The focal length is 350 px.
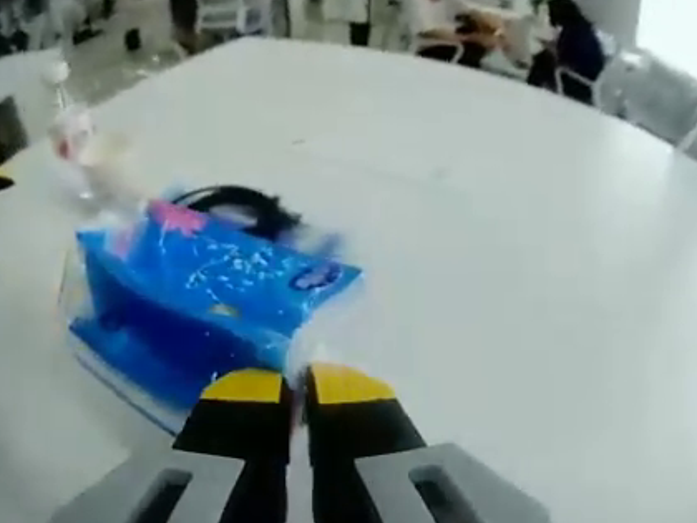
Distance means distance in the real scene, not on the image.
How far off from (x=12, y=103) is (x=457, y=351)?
211.0 centimetres

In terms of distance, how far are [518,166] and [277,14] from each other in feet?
10.926

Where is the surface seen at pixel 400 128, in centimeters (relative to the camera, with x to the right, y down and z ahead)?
(8.4, -19.9, 50.6)

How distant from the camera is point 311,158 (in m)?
0.433

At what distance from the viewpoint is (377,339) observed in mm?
268

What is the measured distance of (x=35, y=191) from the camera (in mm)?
349

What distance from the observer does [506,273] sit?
32.1cm

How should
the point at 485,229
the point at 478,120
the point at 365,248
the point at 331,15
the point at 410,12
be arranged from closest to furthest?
the point at 365,248 < the point at 485,229 < the point at 478,120 < the point at 410,12 < the point at 331,15

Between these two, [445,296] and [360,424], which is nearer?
[360,424]

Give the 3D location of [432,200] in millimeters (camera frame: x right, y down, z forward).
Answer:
(96, -67, 390)

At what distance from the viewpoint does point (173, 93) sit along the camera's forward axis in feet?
1.908

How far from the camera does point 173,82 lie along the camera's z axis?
63.6 centimetres

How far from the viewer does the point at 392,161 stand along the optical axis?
438 mm

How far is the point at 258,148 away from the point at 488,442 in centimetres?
42.7

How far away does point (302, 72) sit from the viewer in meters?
0.675

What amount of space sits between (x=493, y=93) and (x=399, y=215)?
0.509m

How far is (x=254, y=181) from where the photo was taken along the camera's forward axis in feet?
1.284

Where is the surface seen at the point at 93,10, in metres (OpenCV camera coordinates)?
(-3.574, -3.524, 3.066)

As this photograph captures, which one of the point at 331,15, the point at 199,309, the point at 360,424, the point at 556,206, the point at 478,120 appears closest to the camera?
the point at 360,424

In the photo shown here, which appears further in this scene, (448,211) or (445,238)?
(448,211)

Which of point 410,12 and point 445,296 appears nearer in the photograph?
point 445,296

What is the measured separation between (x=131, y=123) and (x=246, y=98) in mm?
214
